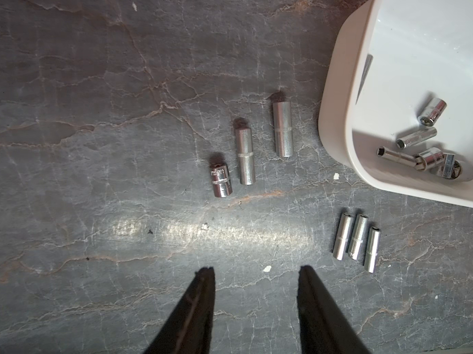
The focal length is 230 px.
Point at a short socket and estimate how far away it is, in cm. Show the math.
Position in the image: (222, 188)
Edge pixels: (218, 164), (224, 197)
Size in the image = sqrt((224 - 218)**2 + (197 - 164)**2) = 34 px
True size ~ 2.8 cm
Depth = focal length * true size / size in the image = 230 * 2.8 / 34 = 18.9 cm
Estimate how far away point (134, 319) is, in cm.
20.9
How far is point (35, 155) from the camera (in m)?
0.175
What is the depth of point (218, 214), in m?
0.217
